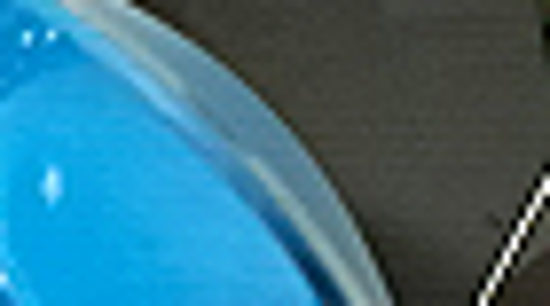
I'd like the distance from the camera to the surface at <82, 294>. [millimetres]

approx. 186mm

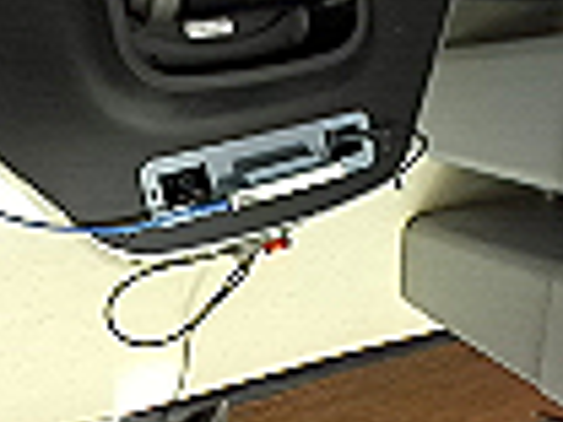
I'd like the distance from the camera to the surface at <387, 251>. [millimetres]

approx. 1003mm

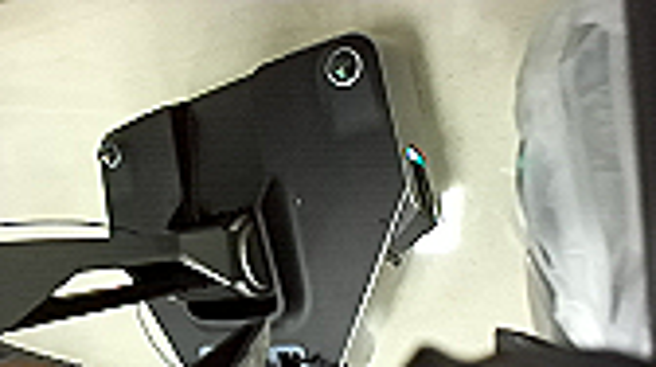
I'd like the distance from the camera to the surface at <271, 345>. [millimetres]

approx. 551mm

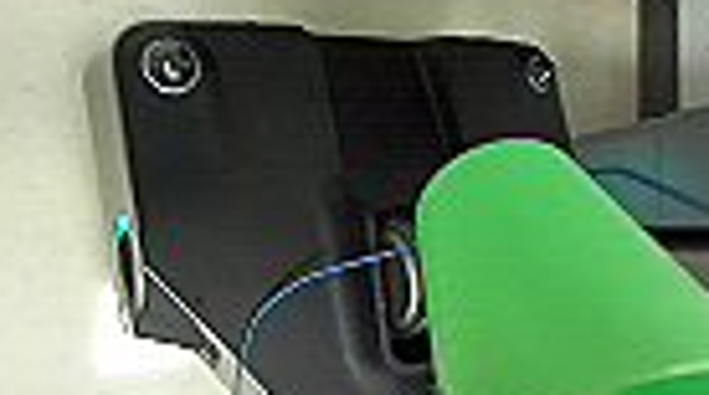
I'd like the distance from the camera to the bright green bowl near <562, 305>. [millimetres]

approx. 129mm

